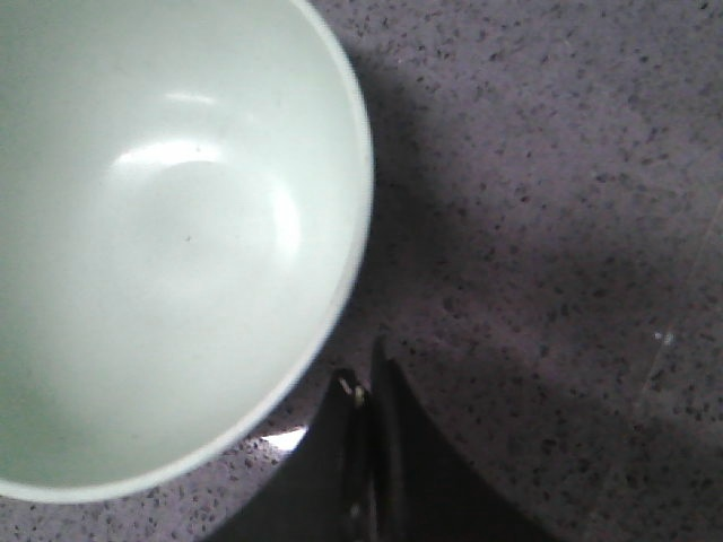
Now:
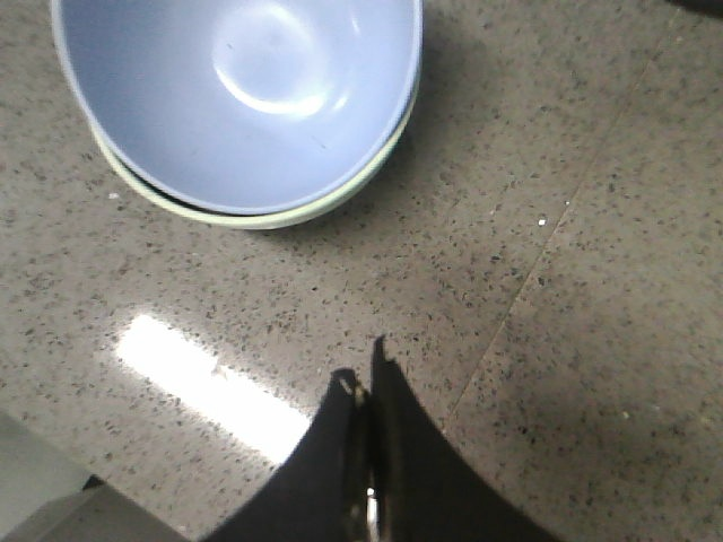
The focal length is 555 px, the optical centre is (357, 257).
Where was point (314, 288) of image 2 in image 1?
hidden
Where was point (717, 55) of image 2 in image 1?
out of view
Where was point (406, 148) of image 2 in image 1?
[384, 263]
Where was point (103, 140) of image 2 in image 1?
out of view
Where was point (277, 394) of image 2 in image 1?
out of view
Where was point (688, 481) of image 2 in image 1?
out of view
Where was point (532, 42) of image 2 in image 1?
[572, 67]
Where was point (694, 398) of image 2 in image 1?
out of view
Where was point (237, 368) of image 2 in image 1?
out of view
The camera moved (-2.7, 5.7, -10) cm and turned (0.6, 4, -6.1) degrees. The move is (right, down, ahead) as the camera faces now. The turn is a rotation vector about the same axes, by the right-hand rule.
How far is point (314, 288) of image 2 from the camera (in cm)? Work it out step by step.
In image 1: hidden, so can't triangulate
Depth by eye ≈ 25.8 cm
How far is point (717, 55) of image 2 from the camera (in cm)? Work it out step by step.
In image 1: out of view, so can't triangulate
Depth by eye ≈ 26.8 cm
